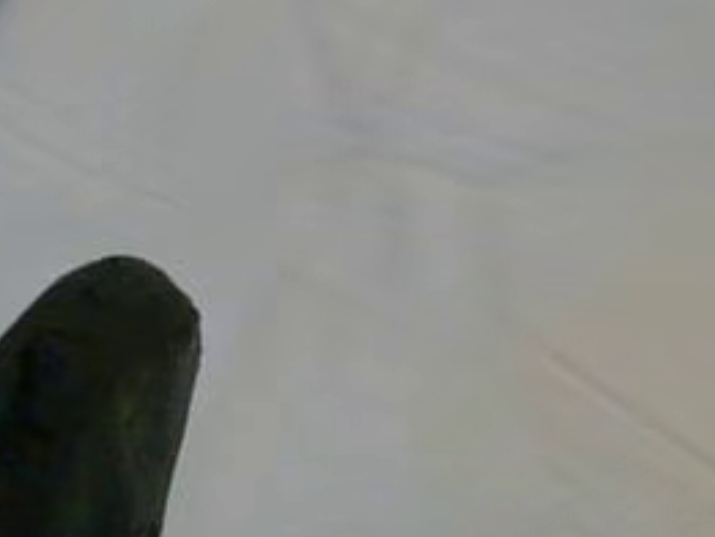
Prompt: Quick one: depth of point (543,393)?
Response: Roughly 23.5 centimetres.

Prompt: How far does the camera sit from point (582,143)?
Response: Roughly 27.0 centimetres.

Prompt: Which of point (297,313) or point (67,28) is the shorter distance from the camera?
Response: Point (297,313).

